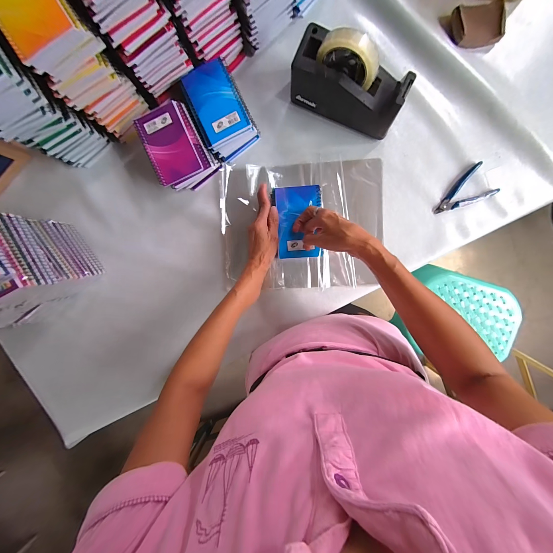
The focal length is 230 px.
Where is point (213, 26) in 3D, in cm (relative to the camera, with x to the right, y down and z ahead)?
(-10.9, -43.2, 40.4)

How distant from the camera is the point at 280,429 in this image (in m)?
0.193

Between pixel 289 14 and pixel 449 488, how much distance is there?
2.311 feet

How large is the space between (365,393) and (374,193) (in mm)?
399

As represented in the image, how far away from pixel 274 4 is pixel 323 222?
1.325 ft

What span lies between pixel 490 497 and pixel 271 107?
23.71 inches

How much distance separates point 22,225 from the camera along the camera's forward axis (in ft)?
1.332

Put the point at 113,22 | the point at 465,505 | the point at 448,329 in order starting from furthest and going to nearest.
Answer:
the point at 113,22
the point at 448,329
the point at 465,505

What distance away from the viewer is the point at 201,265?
0.521m

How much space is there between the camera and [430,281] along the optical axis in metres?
0.723

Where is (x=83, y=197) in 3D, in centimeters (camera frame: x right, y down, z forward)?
(-42.6, -17.4, 51.9)

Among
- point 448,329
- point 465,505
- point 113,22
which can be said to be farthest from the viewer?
point 113,22

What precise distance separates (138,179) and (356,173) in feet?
1.516

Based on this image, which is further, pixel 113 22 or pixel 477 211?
pixel 477 211

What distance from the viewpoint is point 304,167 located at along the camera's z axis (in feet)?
1.586

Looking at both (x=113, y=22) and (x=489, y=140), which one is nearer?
(x=113, y=22)

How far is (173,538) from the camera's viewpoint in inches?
5.90

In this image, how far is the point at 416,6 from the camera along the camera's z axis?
451mm

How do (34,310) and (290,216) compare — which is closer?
(290,216)

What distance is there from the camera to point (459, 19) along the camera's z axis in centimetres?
43.7

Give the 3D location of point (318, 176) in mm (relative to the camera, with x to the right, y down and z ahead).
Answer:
(87, -207, 485)

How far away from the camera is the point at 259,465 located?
6.57 inches

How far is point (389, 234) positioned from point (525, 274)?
1457mm
